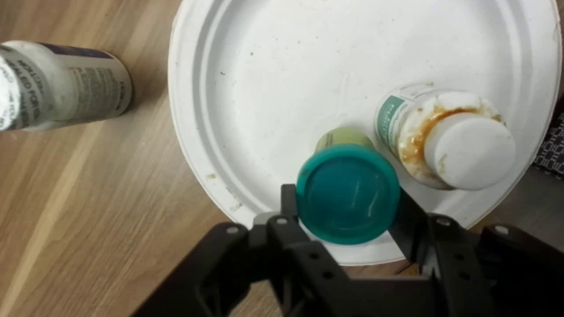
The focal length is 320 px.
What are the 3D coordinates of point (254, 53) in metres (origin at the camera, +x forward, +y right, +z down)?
(0.203, -0.019, -0.068)

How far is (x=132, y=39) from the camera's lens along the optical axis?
0.702ft

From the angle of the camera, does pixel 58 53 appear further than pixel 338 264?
Yes

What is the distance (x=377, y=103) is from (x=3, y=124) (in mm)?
195

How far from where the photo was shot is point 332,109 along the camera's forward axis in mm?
207

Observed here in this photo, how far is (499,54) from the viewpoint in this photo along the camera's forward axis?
0.593ft

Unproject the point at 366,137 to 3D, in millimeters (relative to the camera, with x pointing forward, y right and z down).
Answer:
(182, 47, -13)

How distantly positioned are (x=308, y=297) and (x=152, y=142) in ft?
0.602

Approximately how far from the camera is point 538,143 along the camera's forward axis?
0.179 m

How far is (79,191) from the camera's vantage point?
248mm

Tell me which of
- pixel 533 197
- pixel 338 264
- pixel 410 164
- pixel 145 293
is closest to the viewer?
pixel 338 264

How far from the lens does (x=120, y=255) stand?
0.258m

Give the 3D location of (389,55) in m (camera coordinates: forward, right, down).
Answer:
(0.194, 0.063, -0.063)

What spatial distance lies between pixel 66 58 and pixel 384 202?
177mm

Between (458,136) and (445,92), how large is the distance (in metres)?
0.027

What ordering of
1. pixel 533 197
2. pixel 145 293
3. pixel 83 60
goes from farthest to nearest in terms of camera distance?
pixel 145 293
pixel 533 197
pixel 83 60

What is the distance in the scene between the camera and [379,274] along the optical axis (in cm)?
23.2

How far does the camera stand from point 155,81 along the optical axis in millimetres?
219

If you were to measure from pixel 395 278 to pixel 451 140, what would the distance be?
5.0 centimetres

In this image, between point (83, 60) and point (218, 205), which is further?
point (218, 205)

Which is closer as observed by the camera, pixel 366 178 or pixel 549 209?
pixel 366 178

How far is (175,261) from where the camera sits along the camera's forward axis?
0.253 metres

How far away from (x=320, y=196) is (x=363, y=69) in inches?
3.53
